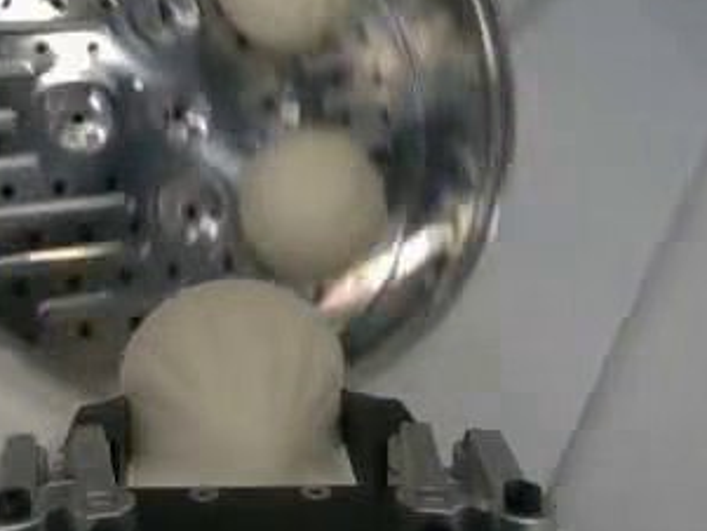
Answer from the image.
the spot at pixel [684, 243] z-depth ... 71.2 cm
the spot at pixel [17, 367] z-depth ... 28.8 cm
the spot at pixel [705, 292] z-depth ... 66.1 cm
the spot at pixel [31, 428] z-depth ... 29.1 cm
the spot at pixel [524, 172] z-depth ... 66.4 cm
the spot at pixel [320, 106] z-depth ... 41.4 cm
